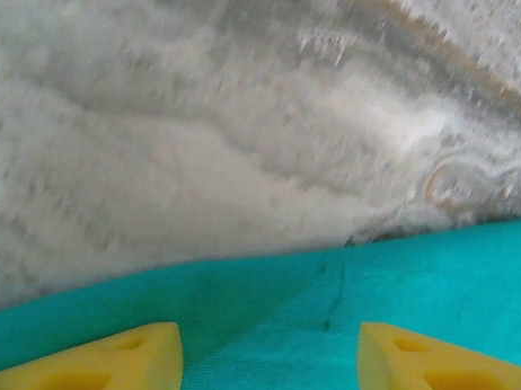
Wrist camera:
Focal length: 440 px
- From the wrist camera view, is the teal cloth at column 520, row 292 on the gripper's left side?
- No.
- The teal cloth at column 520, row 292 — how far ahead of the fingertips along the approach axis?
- Roughly 3.1 cm ahead of the tips.
